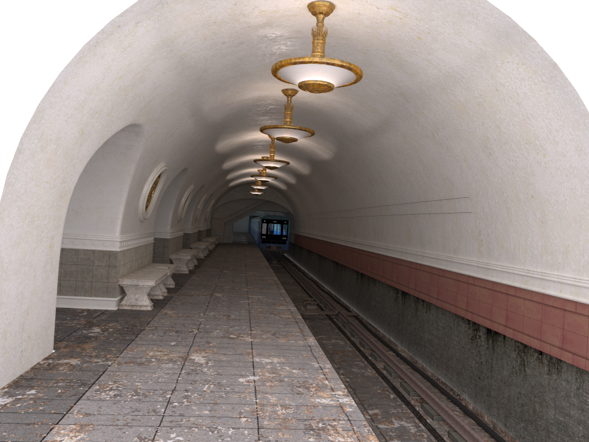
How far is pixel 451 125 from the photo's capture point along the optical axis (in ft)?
23.4

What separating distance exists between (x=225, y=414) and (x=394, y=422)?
3889 mm

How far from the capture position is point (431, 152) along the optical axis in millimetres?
8335

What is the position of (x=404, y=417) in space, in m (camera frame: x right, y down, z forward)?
(1.62, 2.90, 7.52)

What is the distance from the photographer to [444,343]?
8995 mm

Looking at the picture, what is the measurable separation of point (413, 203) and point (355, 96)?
2.74 meters

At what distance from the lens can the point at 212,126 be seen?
10.8m

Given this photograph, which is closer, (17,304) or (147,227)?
(17,304)

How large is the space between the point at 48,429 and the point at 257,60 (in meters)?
5.43

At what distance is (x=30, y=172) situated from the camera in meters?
4.55

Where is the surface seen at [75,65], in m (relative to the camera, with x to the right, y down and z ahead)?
(-1.86, -1.32, 4.32)

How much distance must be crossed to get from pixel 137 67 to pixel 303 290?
16.4 m

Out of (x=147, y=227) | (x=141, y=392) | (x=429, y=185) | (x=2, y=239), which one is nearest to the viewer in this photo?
(x=2, y=239)

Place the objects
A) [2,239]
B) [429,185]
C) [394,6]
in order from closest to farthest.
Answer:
[2,239] < [394,6] < [429,185]

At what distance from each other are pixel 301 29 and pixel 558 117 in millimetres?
3118

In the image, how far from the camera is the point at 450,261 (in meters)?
8.68

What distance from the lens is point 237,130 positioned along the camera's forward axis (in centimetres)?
1253

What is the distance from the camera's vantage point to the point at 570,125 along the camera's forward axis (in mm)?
4995

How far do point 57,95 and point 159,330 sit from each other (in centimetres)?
377

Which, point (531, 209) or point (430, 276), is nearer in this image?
point (531, 209)

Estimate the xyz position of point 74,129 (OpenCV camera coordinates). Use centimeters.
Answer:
(-221, -92, 513)

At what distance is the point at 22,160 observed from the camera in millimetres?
4331

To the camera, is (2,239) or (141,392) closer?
(2,239)
